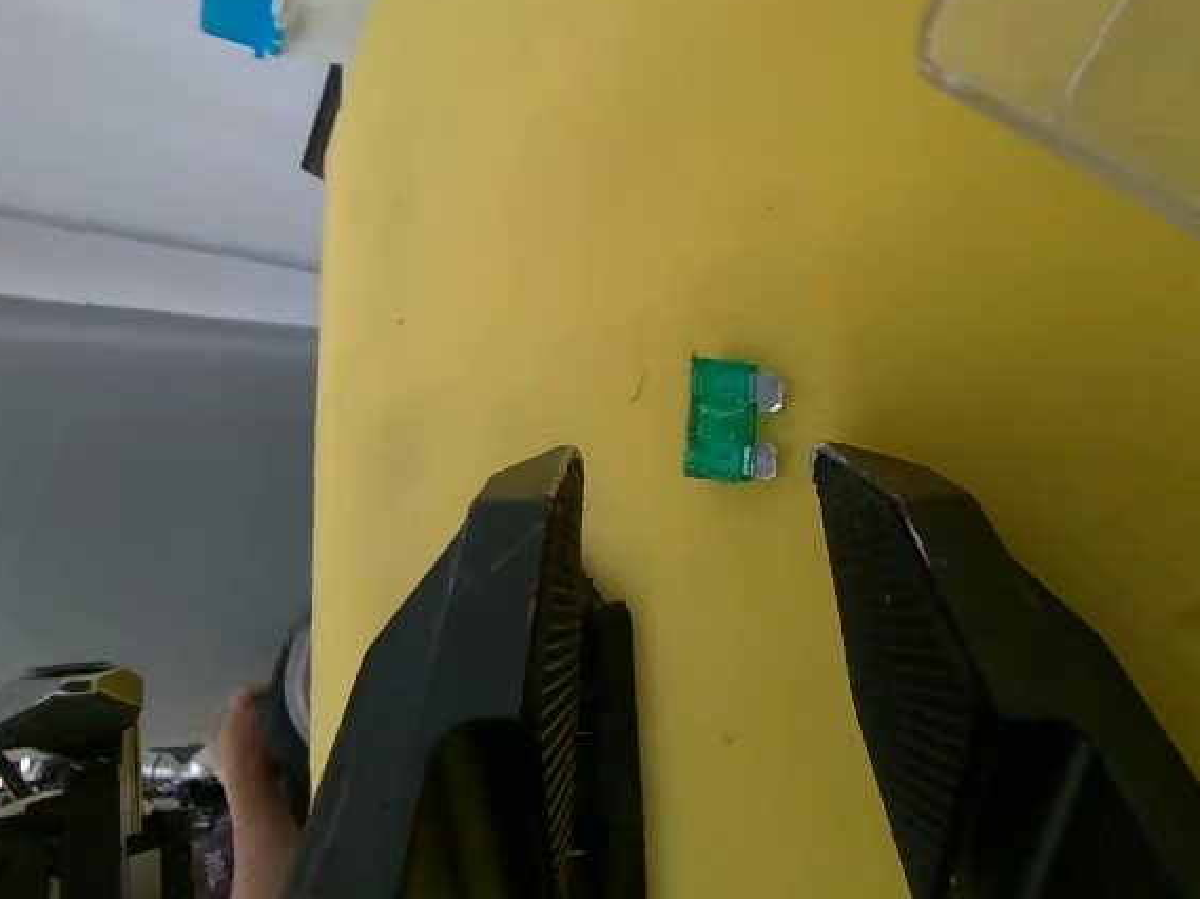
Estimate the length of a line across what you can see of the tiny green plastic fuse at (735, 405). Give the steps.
Physical size ≈ 1.7 cm
Opposite edges: (729, 483), (739, 358)
Size in pixels = √((739 − 729)² + (483 − 358)²) = 125 px
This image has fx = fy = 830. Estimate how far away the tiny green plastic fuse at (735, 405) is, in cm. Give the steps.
Distance = focal length × physical size ÷ size in pixels = 830 × 1.7 ÷ 125 = 11.3 cm
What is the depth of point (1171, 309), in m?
0.070
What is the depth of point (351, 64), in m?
0.484
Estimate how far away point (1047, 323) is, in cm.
7.8
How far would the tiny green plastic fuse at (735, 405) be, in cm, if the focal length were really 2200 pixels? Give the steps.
Distance = focal length × physical size ÷ size in pixels = 2200 × 1.7 ÷ 125 = 29.9 cm
